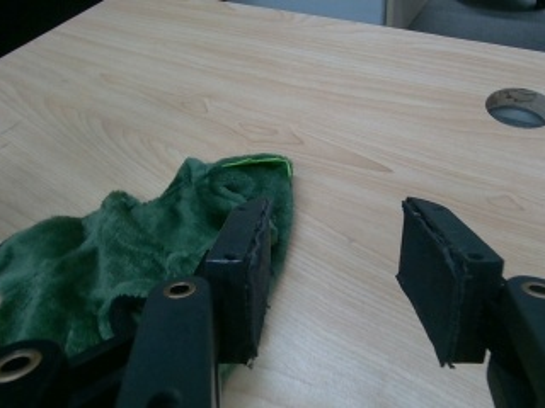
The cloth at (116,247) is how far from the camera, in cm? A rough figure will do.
23 centimeters
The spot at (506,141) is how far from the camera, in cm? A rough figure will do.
25 centimeters
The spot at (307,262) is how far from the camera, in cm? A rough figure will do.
22 centimeters
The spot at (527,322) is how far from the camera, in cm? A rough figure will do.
6 centimeters
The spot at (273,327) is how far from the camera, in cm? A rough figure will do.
20 centimeters
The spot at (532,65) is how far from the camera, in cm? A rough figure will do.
30 centimeters
